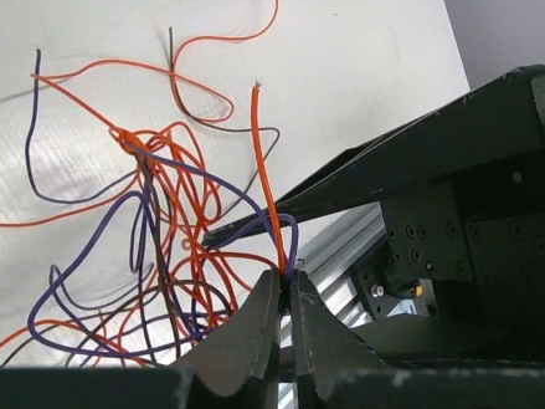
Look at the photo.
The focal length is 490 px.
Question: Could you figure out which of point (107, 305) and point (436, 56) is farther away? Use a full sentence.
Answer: Given point (107, 305) and point (436, 56), the farther one from the lens is point (436, 56).

